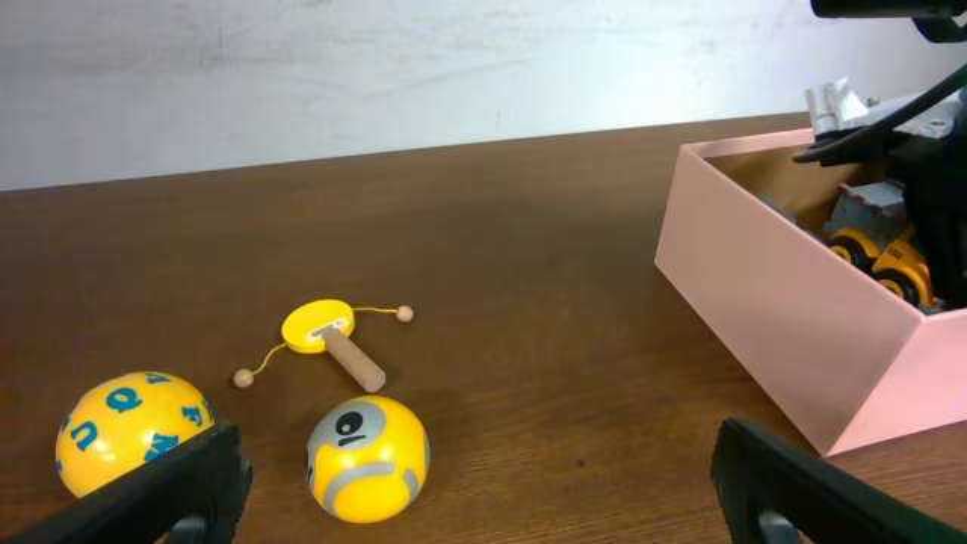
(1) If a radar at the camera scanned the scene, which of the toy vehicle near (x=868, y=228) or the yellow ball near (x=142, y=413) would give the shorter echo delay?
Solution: The yellow ball.
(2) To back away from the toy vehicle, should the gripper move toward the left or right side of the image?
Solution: Left.
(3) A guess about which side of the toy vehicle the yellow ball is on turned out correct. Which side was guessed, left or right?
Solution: Left.
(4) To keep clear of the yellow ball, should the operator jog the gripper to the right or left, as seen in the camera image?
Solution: Right.
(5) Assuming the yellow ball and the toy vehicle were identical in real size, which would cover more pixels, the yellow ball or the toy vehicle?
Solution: The yellow ball.
